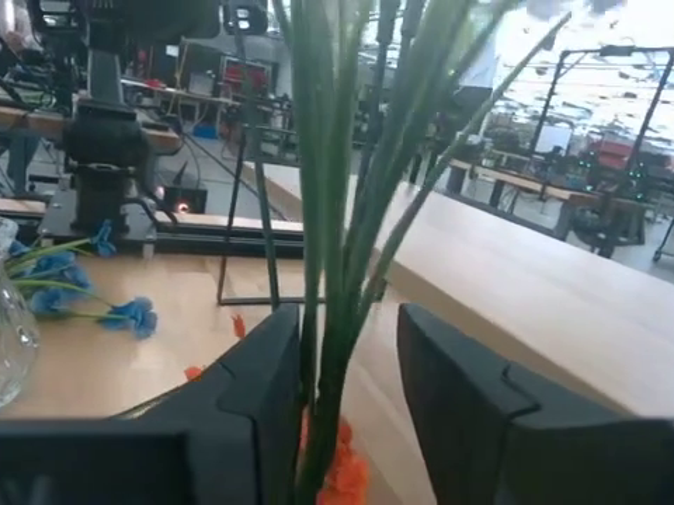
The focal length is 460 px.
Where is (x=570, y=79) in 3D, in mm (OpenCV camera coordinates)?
(1871, -1393, 3732)

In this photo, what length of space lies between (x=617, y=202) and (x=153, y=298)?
370.5cm

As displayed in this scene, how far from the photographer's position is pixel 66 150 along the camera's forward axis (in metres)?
0.479

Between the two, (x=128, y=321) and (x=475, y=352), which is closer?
(x=475, y=352)

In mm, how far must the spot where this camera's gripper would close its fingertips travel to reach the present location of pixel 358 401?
262

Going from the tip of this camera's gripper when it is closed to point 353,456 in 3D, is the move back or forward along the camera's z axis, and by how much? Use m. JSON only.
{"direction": "forward", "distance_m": 0.131}

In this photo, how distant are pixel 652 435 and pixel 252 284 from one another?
0.494 meters

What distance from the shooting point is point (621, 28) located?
3.647 m

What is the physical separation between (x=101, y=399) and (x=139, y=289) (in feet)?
0.558

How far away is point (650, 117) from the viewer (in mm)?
3520

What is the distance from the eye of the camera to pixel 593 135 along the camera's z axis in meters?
3.581

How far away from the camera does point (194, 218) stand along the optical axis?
0.688 metres

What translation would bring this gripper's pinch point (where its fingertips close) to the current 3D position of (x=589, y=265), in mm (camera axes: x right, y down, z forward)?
(146, -10, 171)

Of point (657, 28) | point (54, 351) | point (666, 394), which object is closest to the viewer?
point (666, 394)

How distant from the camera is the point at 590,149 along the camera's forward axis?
140.53 inches

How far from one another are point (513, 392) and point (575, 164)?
401.9cm

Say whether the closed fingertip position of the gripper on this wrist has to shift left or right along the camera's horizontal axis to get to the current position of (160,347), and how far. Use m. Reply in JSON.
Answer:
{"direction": "left", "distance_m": 0.147}

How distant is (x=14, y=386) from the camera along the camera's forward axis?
0.871ft

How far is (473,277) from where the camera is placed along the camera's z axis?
208 millimetres

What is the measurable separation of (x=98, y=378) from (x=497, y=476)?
313 millimetres

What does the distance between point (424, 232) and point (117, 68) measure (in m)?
0.393

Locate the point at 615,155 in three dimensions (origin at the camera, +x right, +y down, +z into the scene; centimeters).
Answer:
(208.4, -73.3, 350.9)

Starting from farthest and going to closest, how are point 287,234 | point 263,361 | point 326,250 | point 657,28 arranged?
point 657,28 > point 287,234 > point 326,250 > point 263,361

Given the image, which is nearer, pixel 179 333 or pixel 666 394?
pixel 666 394

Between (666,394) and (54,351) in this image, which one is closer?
(666,394)

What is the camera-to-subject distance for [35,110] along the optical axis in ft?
4.888

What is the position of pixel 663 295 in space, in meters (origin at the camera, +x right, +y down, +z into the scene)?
(0.169, 0.022, 0.245)
